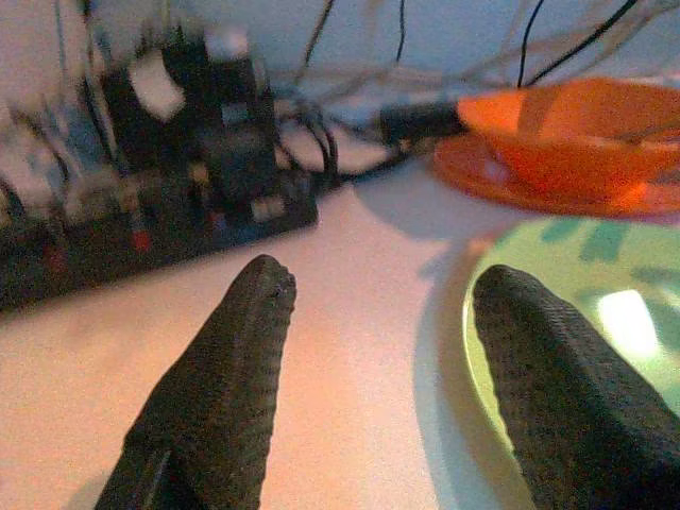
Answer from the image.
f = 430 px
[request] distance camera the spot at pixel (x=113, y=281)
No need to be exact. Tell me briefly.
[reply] 287 mm from the camera.
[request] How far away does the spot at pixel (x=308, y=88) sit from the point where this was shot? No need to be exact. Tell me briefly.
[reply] 525 mm or so.
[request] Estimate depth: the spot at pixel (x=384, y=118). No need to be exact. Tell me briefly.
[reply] It's roughly 494 mm from the lens.
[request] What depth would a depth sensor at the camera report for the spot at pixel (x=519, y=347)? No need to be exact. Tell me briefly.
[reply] I'd say 78 mm.
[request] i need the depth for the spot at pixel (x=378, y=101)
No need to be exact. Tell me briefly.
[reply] Close to 528 mm.
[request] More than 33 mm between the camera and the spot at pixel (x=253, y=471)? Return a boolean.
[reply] True
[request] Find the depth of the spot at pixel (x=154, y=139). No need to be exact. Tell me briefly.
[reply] The camera is 456 mm from the spot at pixel (x=154, y=139).
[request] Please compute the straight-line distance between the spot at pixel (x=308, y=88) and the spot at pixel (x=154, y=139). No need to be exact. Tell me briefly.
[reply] Straight line: 192 mm.
